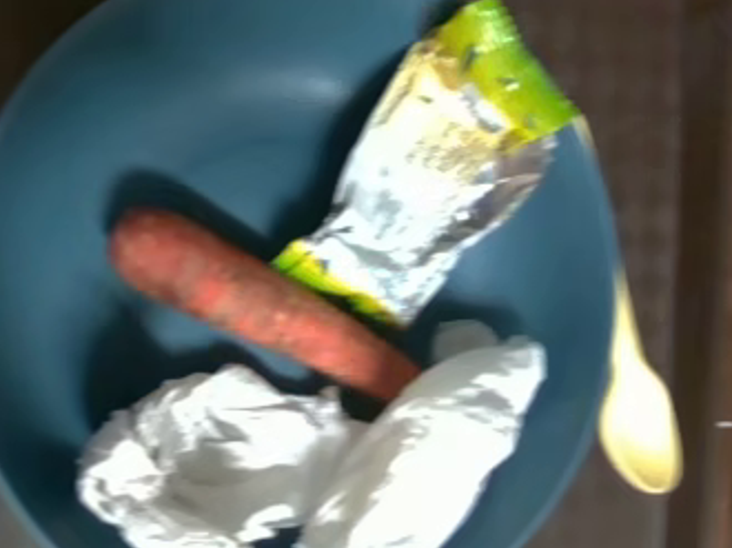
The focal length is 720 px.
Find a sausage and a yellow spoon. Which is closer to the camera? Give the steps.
Sausage: pixel (174, 260), depth ≈ 21.4 cm
Yellow spoon: pixel (642, 447), depth ≈ 29.5 cm
Comparison: 21.4 < 29.5
Closer: sausage
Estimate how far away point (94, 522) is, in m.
0.208
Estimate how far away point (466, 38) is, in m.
0.197
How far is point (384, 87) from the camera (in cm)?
23.6
